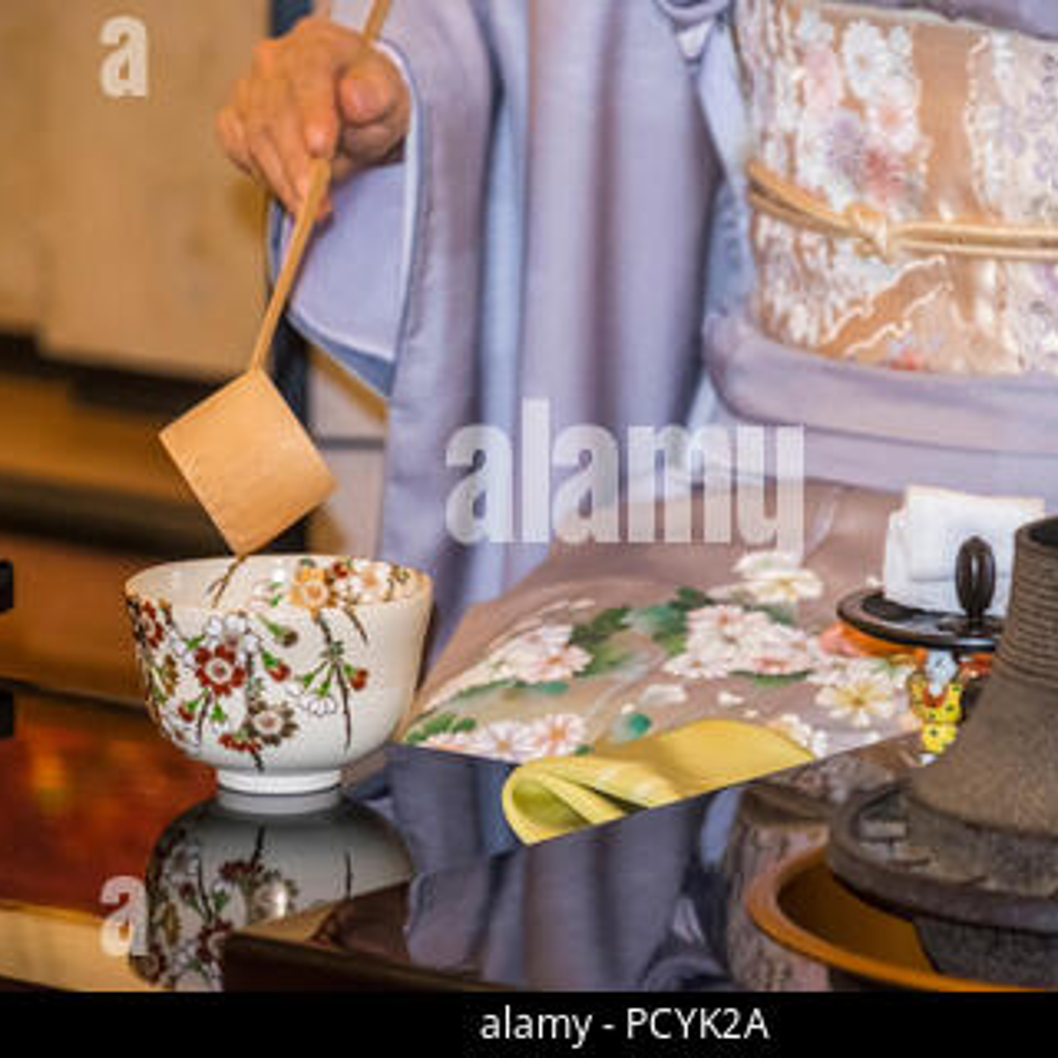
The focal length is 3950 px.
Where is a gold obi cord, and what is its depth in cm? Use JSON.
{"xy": [1013, 239], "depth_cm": 220.2}
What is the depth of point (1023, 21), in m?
2.174
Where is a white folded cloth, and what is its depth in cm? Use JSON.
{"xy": [943, 540], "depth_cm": 168.5}
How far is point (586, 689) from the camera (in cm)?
210.9
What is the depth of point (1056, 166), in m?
2.183
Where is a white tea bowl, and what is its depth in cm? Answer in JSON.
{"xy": [279, 662], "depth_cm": 164.1}
